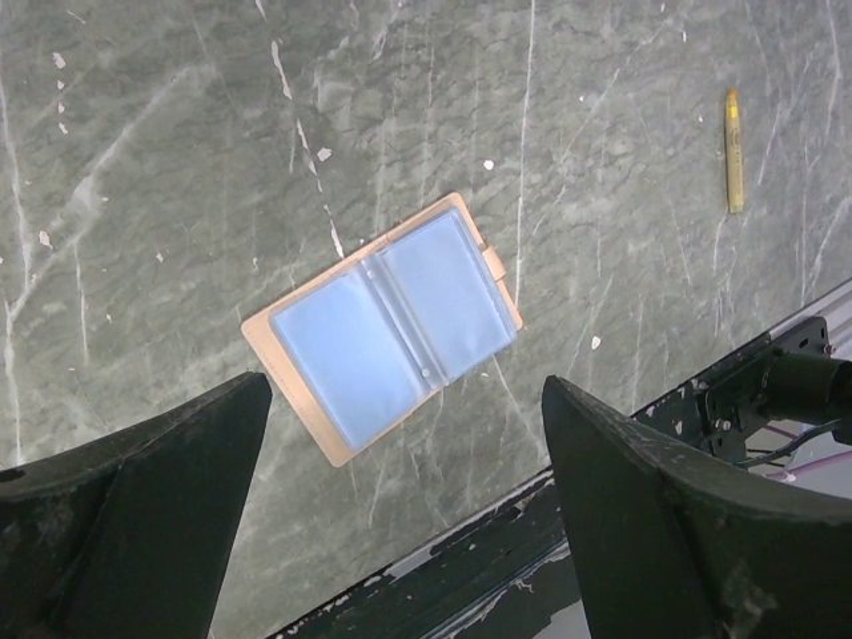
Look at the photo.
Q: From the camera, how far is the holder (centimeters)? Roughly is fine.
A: approximately 31 centimeters
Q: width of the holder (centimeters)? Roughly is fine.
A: approximately 10 centimeters
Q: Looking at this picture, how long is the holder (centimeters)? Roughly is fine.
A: approximately 16 centimeters
